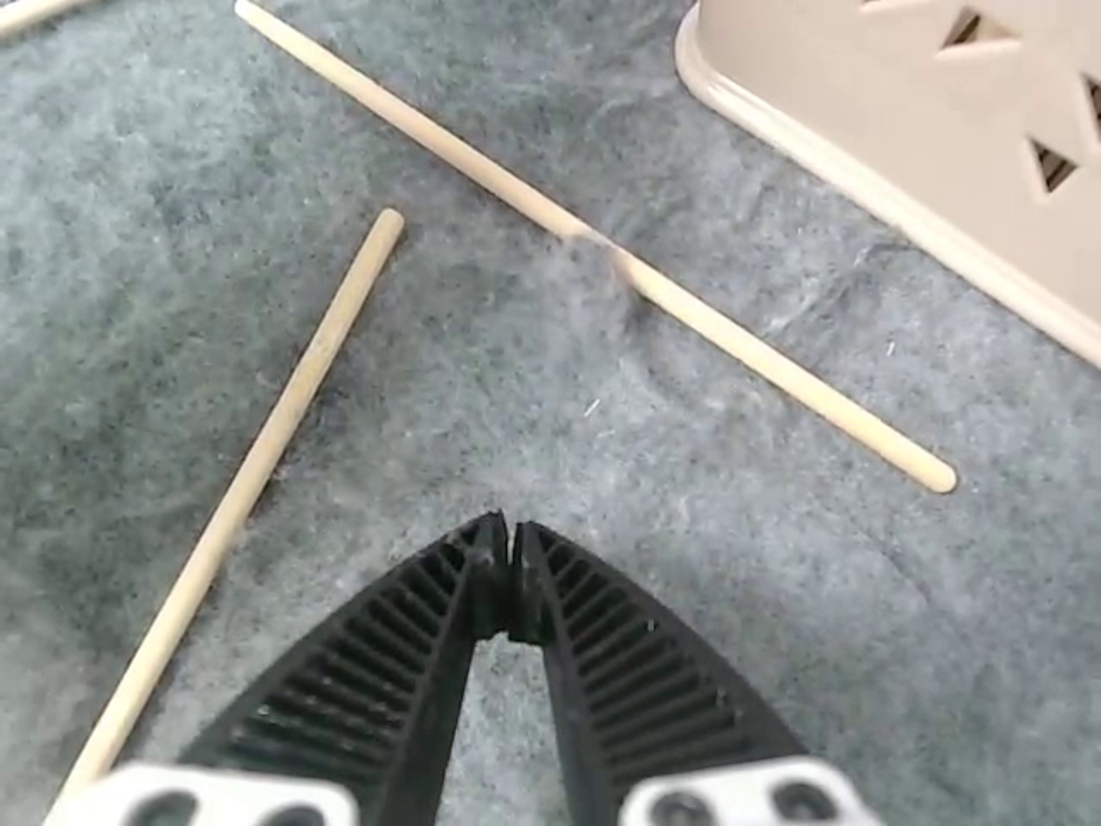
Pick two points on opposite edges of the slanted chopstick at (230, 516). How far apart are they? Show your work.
True size ≈ 12.9 cm
Edges: (77, 792), (398, 214)
Size in pixels = √((398 − 77)² + (792 − 214)²) = 661 px
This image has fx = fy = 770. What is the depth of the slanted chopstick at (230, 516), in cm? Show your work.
Depth = focal length × true size ÷ size in pixels = 770 × 12.9 ÷ 661 = 15.0 cm
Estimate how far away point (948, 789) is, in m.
0.140
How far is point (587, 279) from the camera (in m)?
0.169
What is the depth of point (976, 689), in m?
0.145
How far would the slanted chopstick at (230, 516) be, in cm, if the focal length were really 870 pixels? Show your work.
Depth = focal length × true size ÷ size in pixels = 870 × 12.9 ÷ 661 = 17.0 cm
